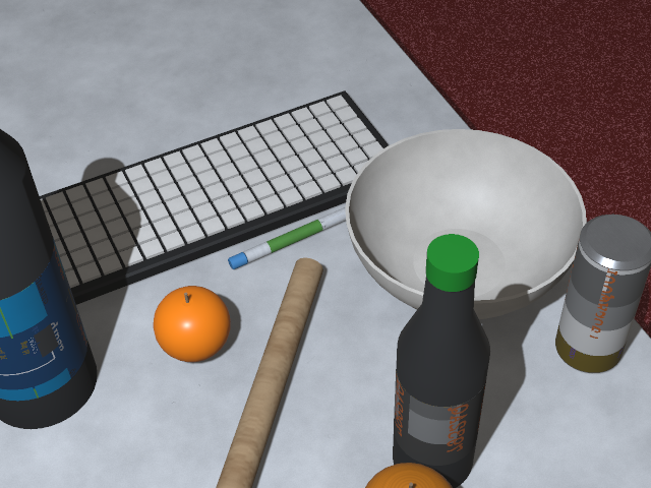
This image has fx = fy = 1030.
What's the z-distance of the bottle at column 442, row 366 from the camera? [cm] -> 63.6 cm
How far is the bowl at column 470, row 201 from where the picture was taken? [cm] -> 91.9 cm
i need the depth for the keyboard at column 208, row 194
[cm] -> 93.4 cm
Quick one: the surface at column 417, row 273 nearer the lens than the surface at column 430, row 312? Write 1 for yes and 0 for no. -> 0
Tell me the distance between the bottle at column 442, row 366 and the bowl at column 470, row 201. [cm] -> 31.0 cm
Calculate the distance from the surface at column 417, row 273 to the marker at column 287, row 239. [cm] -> 11.8 cm
